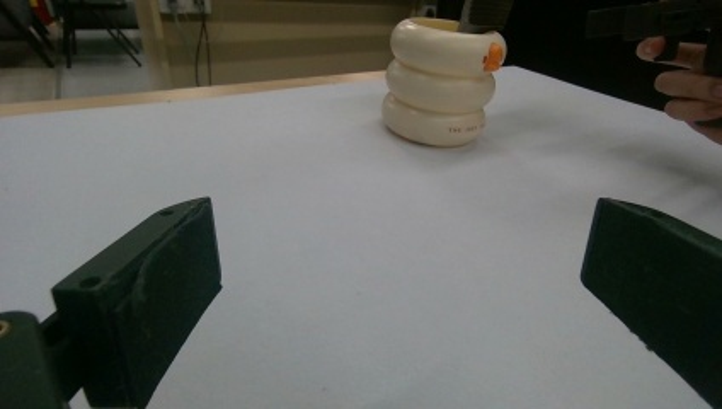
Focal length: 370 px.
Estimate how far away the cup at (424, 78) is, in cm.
33.3
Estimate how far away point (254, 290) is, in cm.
18.4
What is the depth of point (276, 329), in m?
0.167
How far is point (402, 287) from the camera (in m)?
0.196
